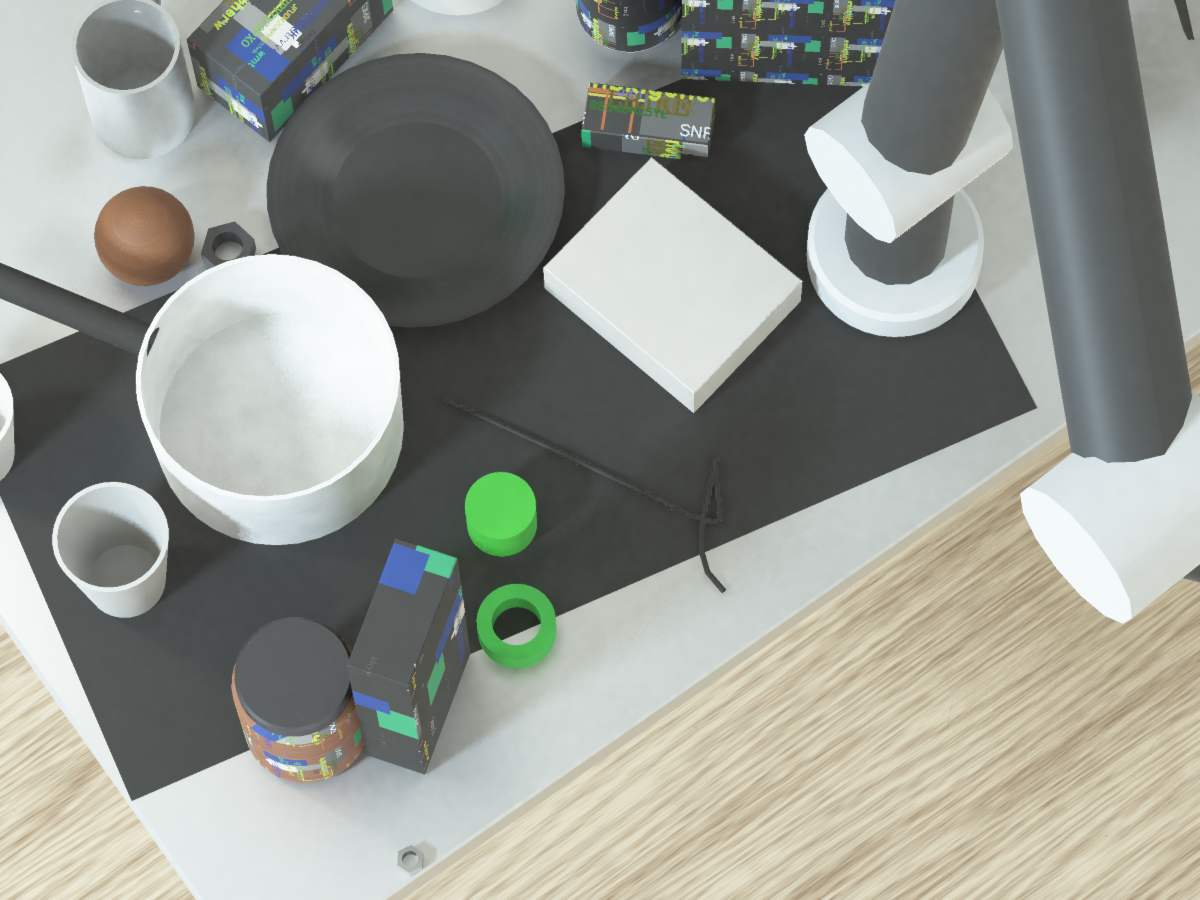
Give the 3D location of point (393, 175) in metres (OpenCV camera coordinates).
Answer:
(-0.140, -0.186, 2.987)

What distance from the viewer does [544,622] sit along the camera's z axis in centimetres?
286.1

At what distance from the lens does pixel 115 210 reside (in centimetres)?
291.8

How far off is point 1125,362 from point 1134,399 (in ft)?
0.066

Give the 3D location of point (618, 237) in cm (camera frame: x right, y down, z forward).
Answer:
(1.2, -14.1, 293.3)

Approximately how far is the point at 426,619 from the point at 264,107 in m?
0.446

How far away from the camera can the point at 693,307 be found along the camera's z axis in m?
2.915

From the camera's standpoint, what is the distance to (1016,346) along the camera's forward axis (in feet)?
9.657

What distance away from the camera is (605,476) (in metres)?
2.912

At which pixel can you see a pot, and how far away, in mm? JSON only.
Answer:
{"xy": [256, 391], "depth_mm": 2934}

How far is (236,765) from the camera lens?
285.1 centimetres

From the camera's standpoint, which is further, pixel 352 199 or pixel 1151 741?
pixel 1151 741

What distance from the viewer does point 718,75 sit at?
300.5 centimetres

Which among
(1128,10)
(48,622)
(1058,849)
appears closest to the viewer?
(1128,10)

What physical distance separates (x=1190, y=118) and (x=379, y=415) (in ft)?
1.930

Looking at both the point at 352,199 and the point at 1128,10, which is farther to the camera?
the point at 352,199

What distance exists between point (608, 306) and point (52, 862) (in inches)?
35.96

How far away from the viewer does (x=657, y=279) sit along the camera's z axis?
2.922m
